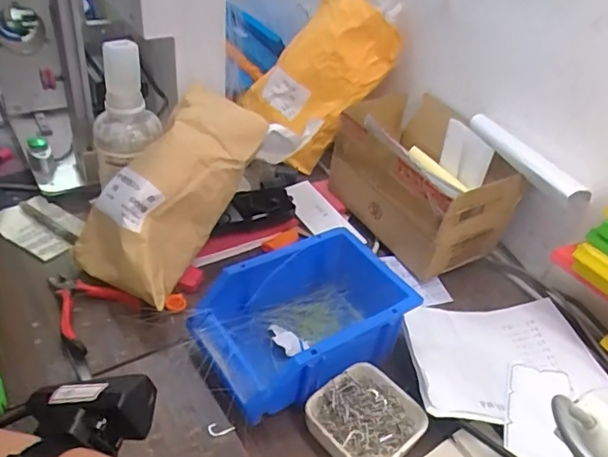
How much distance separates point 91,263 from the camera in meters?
0.55

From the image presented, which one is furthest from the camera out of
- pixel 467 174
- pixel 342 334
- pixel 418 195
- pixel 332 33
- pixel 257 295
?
pixel 332 33

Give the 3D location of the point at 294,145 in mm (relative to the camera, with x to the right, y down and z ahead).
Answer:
(-11, -99, 629)

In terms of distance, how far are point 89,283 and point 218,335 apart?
169mm

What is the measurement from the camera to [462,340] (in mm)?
546

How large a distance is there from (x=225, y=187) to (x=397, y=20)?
1.116 feet

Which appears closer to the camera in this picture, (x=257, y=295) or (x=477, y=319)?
(x=257, y=295)

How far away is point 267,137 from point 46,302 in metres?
0.29

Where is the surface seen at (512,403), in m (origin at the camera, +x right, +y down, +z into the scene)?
(0.186, 0.156, 0.473)

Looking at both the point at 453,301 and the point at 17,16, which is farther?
the point at 17,16

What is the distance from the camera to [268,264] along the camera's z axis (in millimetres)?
507

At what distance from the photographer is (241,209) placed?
0.65 metres

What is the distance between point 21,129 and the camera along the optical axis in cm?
77.0

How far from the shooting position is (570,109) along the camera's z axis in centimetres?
55.9

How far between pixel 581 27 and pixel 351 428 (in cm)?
44.6

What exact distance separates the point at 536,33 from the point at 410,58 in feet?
0.58

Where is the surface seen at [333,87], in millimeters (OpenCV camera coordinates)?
(41, -193, 726)

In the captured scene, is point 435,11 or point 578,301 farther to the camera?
point 435,11

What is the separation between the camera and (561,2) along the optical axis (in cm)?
54.2

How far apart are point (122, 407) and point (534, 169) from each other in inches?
17.59

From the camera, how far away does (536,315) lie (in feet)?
1.89

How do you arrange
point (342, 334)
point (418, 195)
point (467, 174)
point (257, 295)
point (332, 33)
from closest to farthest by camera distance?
1. point (342, 334)
2. point (257, 295)
3. point (418, 195)
4. point (467, 174)
5. point (332, 33)

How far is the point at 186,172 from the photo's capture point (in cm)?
55.7
